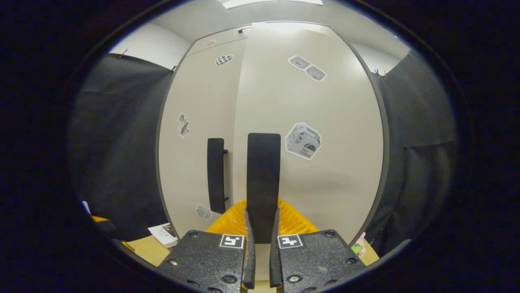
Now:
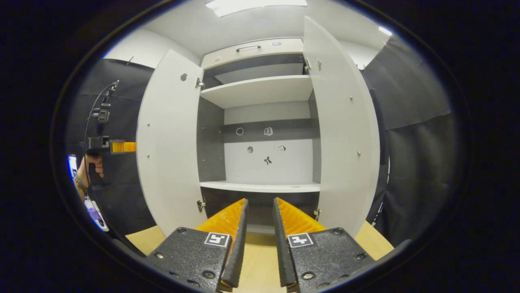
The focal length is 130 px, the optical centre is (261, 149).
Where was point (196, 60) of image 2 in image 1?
[187, 45]
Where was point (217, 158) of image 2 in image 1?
hidden
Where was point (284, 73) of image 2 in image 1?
hidden
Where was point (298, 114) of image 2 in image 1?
hidden
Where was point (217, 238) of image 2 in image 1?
on the gripper
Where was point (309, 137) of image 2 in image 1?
hidden
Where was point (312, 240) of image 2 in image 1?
on the gripper
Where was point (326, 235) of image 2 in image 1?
on the gripper
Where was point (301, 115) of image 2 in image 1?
hidden
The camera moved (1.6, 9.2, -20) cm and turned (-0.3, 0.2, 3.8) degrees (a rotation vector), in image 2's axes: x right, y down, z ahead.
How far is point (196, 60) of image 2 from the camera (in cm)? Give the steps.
In image 1: (187, 45)
Lens distortion: too large to triangulate
Depth ≈ 43.7 cm
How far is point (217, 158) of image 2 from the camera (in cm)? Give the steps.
In image 1: hidden, so can't triangulate
Depth ≈ 67.4 cm
